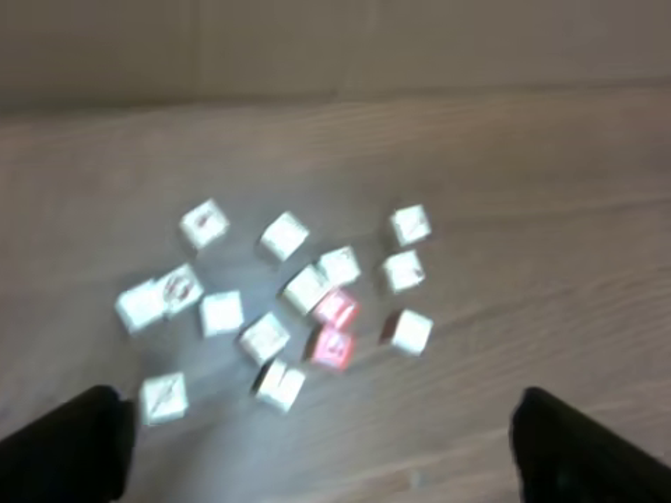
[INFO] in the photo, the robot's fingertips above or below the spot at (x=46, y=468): Above.
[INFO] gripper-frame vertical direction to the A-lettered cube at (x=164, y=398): Down.
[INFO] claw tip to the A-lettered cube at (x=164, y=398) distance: 29.4 cm.
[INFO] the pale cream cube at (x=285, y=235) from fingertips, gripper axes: Left 2.0 cm, down 9.5 cm, forward 30.7 cm.
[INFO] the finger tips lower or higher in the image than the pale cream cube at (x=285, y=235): Lower.
